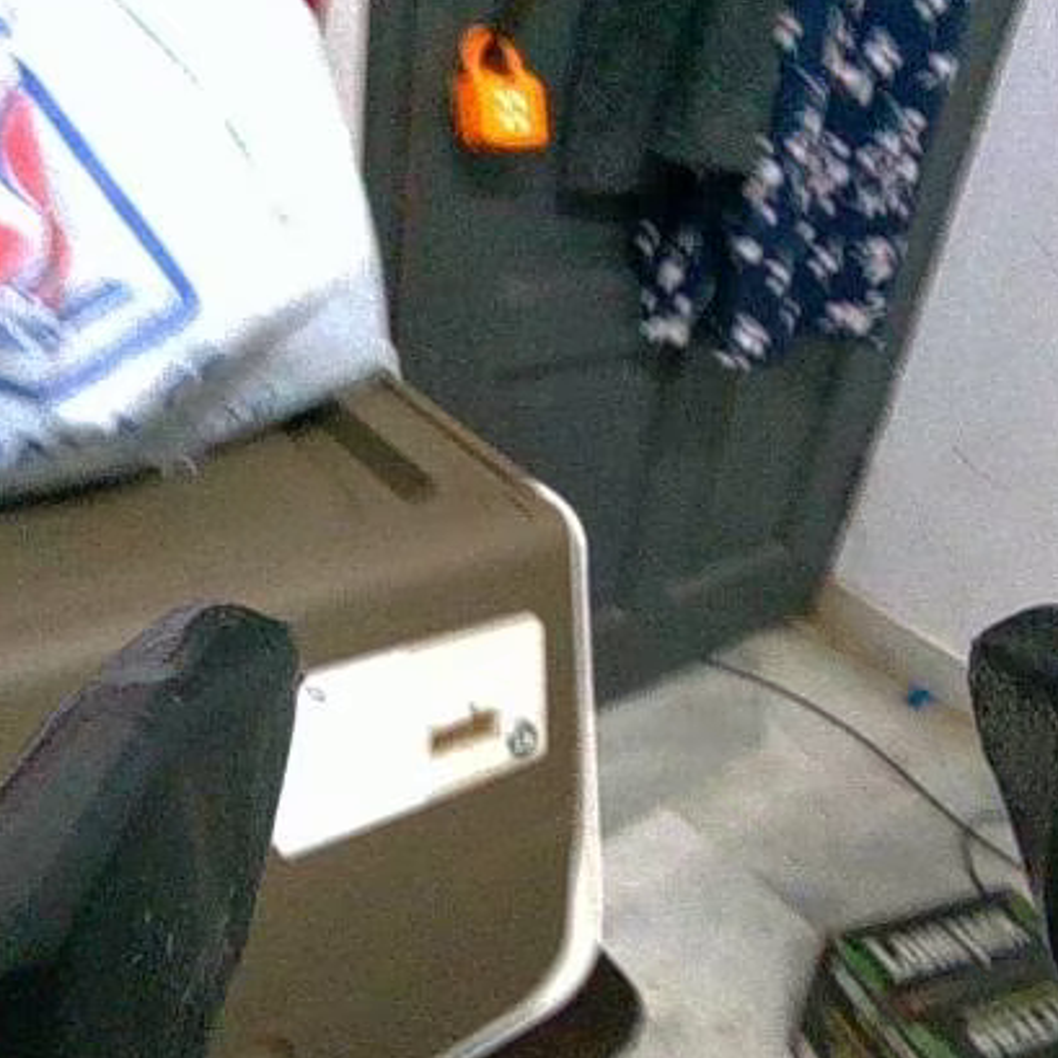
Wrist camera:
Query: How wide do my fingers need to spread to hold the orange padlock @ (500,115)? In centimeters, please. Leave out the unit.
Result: 6.5
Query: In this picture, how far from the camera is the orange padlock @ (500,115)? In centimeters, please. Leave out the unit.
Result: 75.5
